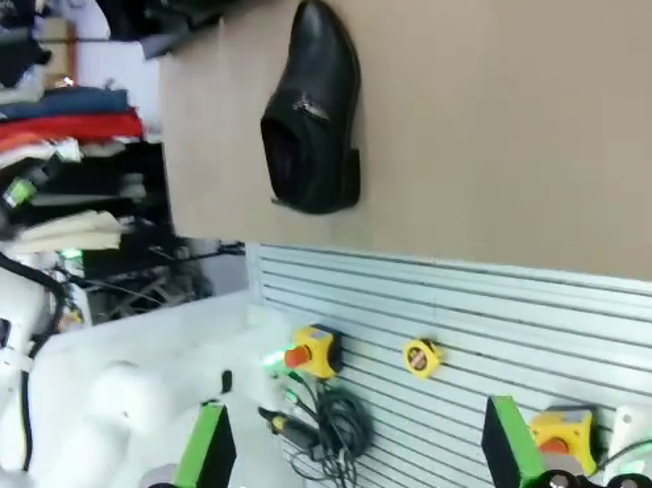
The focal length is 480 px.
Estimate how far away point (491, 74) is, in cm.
41.9
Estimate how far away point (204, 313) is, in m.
2.09
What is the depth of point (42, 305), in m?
0.73
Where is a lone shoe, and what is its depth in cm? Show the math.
Location: (314, 107)
Edges: (266, 106), (356, 106)
Apparent span = 356 - 266 = 90 px
Actual span ≈ 10.4 cm
Depth = focal length * actual span / apparent span = 480 * 10.4 / 90 = 55.5 cm
